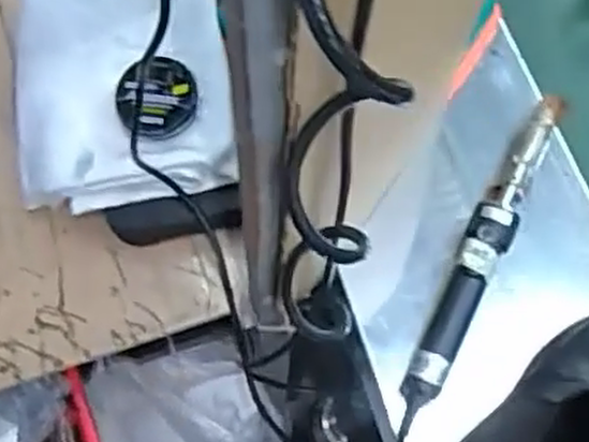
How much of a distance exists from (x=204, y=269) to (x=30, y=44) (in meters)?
0.265

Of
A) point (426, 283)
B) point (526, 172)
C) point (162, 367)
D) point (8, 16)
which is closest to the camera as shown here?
point (526, 172)

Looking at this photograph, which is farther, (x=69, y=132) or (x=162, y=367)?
(x=162, y=367)

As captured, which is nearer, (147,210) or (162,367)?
(147,210)

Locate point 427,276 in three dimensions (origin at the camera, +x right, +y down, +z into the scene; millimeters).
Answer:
(124, 51, 760)

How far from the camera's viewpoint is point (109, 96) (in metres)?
0.710

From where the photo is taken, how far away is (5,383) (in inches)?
27.72

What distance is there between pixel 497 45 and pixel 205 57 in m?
0.276

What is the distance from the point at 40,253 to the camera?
2.440ft

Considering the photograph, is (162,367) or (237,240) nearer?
(237,240)

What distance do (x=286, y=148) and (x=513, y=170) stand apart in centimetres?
36.0

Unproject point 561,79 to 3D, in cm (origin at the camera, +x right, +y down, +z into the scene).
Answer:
(31.1, -16.4, 94.6)

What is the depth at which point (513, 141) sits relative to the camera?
2.350 feet

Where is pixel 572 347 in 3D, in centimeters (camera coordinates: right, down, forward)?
(20.3, 9.2, 59.9)

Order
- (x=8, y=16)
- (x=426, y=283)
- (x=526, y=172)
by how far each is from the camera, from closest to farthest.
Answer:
(x=526, y=172), (x=426, y=283), (x=8, y=16)

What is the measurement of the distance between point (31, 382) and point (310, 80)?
0.489 metres

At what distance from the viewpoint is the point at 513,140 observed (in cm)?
71.6

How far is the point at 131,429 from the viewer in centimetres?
97.9

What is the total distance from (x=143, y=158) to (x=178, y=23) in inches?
4.78

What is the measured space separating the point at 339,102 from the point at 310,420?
0.825 m

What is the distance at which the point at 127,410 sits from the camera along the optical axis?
97.0 centimetres

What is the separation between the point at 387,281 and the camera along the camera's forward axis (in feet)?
2.528

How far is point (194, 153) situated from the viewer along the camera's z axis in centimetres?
68.3
